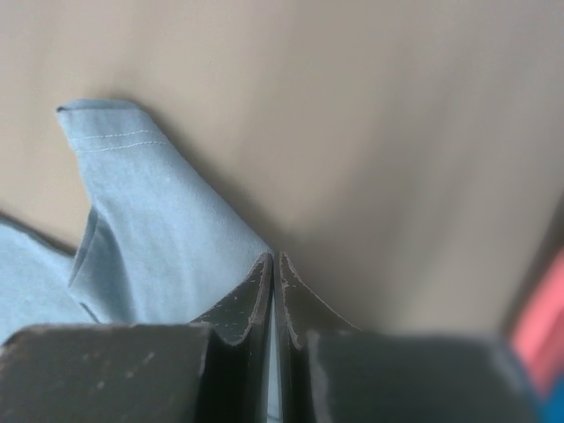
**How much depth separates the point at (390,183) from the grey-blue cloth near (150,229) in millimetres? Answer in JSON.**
{"result_mm": 25}

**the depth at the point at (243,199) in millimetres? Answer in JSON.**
{"result_mm": 167}

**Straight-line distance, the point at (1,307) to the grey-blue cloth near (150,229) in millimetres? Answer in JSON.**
{"result_mm": 127}

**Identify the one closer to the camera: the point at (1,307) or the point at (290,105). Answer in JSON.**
{"result": "point at (290,105)"}

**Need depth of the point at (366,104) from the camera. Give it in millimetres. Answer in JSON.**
{"result_mm": 147}

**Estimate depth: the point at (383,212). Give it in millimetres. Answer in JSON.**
{"result_mm": 152}

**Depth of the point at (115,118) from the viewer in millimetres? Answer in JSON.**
{"result_mm": 160}

